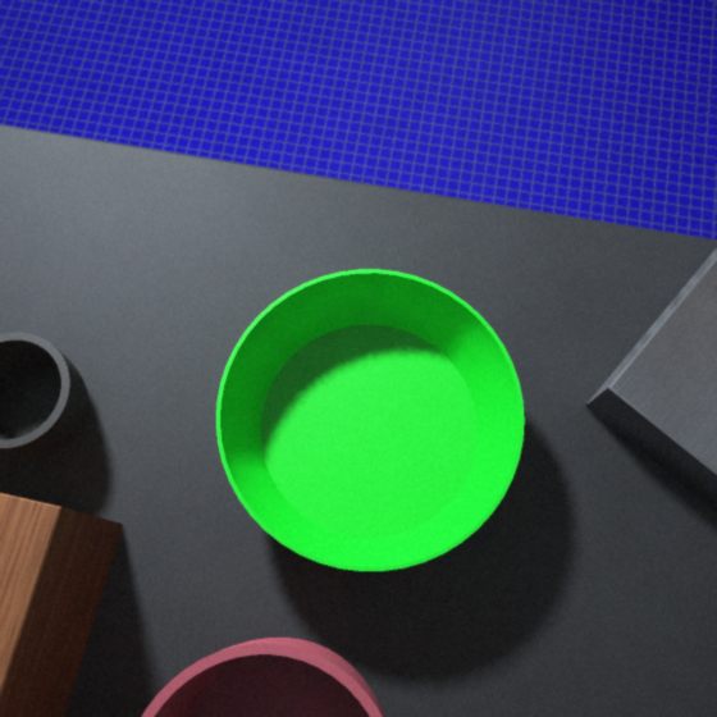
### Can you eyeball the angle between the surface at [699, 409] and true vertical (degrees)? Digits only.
90

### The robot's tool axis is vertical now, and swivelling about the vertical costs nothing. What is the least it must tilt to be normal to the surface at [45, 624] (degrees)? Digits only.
90

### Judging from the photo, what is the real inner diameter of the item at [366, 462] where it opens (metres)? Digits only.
0.105

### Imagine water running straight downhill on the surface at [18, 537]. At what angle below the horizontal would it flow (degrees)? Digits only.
0

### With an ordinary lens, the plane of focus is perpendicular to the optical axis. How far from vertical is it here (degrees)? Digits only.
74

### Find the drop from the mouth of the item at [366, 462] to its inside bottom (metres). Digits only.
0.026

